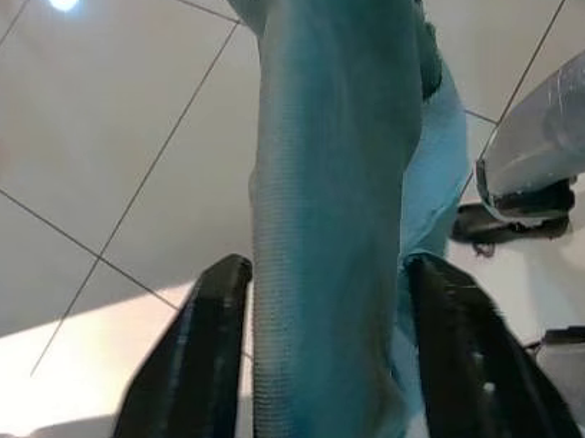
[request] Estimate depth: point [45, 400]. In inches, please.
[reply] Depth: 41.7 inches.
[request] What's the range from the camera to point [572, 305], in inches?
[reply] Approximately 33.8 inches.
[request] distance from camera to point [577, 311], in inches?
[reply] 33.7 inches.
